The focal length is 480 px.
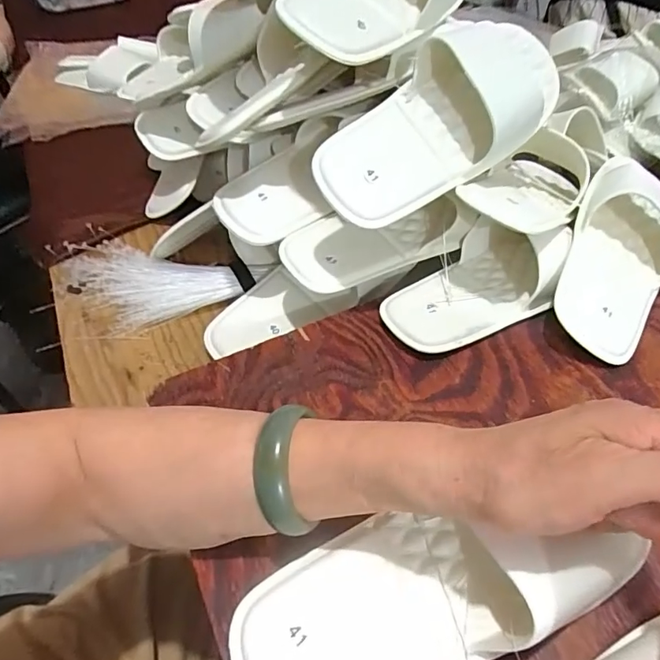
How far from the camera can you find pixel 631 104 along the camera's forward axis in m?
0.625

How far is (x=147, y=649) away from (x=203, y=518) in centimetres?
24.5

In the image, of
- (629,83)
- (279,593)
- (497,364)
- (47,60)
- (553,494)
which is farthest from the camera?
(47,60)

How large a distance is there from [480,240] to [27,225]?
2.990 feet

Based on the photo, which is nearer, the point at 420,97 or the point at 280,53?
the point at 420,97

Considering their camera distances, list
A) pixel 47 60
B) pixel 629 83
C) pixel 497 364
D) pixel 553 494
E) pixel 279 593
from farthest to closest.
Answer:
pixel 47 60
pixel 629 83
pixel 497 364
pixel 279 593
pixel 553 494

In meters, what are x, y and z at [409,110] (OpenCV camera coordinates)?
(0.064, -0.175, 0.377)

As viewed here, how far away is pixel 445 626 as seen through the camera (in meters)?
0.235

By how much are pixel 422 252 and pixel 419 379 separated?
12.6 cm

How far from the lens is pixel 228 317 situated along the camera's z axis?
45.8 centimetres

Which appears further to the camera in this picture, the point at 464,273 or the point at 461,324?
the point at 464,273

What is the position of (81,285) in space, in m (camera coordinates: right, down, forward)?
(-0.250, -0.046, 0.509)

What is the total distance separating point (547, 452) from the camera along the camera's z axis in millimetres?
182

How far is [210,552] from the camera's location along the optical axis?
0.910 ft

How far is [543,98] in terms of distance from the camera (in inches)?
15.30

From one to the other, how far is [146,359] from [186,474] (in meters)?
0.239

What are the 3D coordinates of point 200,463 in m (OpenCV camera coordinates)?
(-0.063, 0.066, 0.241)

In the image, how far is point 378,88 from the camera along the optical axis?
41.1 cm

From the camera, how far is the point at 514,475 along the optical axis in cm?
18.4

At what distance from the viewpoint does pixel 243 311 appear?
1.514 feet

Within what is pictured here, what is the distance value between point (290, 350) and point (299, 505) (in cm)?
16.7

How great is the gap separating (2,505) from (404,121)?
0.350 m

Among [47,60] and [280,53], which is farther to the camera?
[47,60]
